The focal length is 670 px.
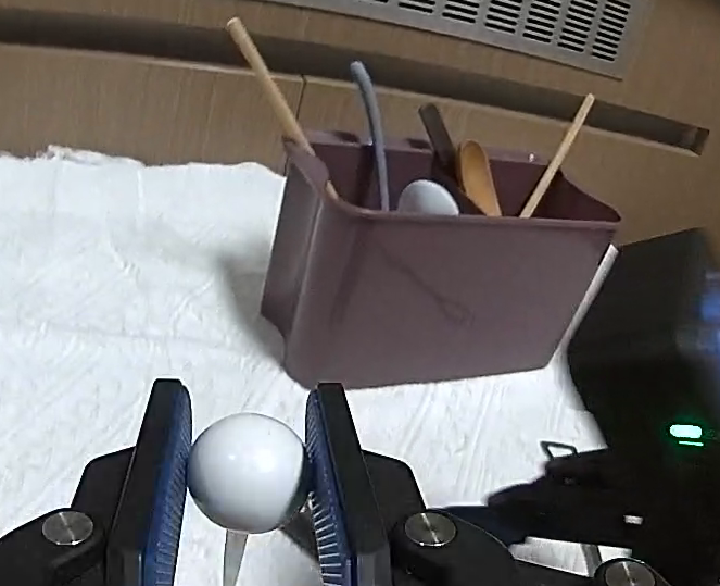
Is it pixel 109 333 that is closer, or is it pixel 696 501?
pixel 696 501

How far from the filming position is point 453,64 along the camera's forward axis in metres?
0.50

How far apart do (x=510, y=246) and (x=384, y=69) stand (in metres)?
0.23

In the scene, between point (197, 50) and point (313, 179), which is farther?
point (197, 50)

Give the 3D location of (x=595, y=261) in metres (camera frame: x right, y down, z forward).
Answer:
(0.137, -0.016, 0.371)

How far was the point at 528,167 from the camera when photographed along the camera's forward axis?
0.41 meters

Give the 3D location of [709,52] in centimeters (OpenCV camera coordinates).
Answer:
(35.8, -22.2, 56.8)

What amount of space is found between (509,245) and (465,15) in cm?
23.4

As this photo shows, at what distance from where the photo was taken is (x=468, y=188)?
365mm

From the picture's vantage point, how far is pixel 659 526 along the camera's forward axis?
129 millimetres

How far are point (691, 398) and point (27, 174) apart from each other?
0.43 m

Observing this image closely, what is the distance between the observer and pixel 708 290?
0.15 meters

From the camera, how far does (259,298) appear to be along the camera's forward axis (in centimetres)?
39.3

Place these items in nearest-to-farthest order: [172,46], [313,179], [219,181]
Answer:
[313,179], [172,46], [219,181]

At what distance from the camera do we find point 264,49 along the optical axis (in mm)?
456

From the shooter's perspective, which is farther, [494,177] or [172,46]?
[172,46]

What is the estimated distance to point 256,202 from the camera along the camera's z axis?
47.4 cm

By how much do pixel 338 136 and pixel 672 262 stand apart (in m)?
0.24

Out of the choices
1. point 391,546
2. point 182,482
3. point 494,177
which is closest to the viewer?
point 391,546

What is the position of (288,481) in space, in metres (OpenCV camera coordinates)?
(-0.011, 0.031, 0.107)

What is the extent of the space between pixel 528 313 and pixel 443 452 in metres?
0.09

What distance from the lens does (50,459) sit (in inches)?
10.05

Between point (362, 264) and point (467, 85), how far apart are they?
0.28 m
